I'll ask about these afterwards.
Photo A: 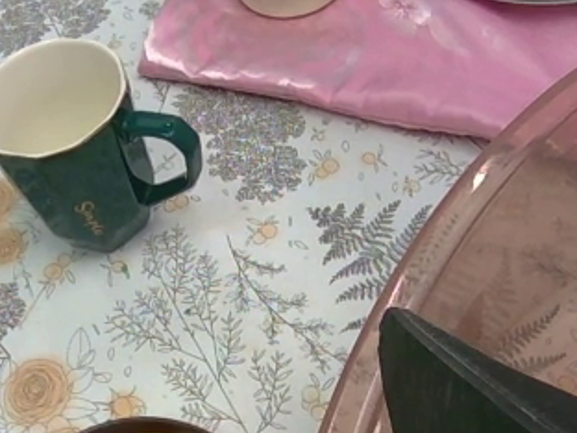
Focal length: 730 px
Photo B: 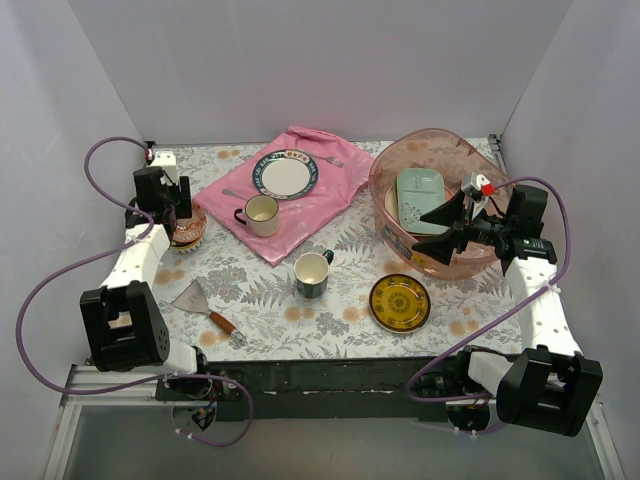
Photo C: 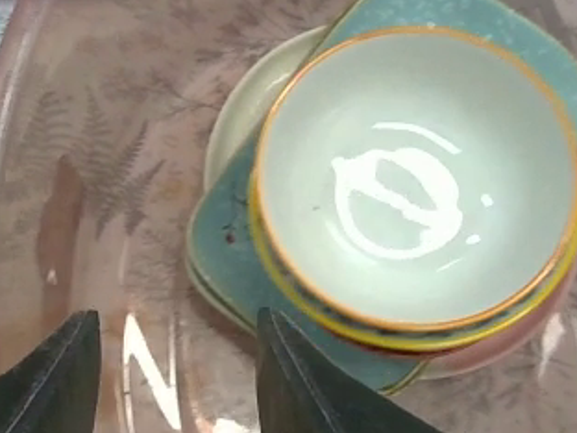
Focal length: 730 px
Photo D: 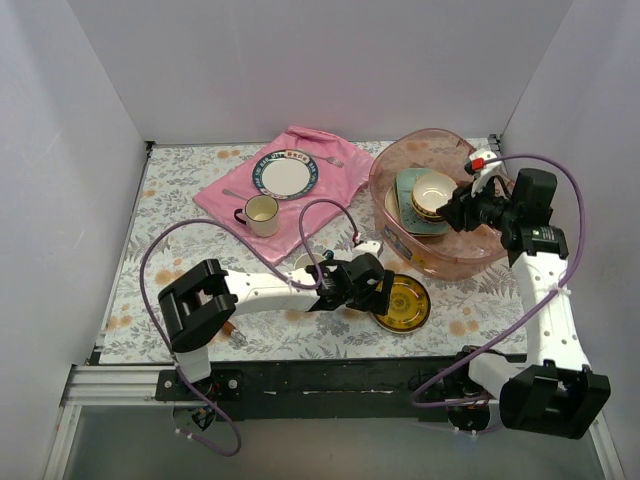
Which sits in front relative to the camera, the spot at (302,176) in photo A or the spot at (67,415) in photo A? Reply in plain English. Measured from the camera, the closer of the spot at (302,176) in photo A and the spot at (67,415) in photo A is the spot at (67,415) in photo A.
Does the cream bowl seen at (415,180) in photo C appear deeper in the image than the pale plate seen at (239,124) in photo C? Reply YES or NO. NO
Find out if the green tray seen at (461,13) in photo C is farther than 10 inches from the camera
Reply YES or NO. YES
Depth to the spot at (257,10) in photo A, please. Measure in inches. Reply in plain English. The spot at (257,10) in photo A has a depth from the camera of 21.2 inches.
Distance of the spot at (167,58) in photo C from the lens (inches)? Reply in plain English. The image puts the spot at (167,58) in photo C at a depth of 17.2 inches.
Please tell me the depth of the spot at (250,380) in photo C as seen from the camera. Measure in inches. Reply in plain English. The distance between the camera and the spot at (250,380) in photo C comes out to 15.1 inches.
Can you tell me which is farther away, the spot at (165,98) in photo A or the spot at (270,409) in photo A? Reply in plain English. From the camera's viewpoint, the farther of the spot at (165,98) in photo A and the spot at (270,409) in photo A is the spot at (165,98) in photo A.
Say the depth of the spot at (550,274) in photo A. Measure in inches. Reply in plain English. Judging by eye, the spot at (550,274) in photo A is 16.1 inches from the camera.
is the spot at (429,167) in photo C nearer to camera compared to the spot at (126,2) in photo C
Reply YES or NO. YES
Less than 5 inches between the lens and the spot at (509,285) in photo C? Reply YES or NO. NO
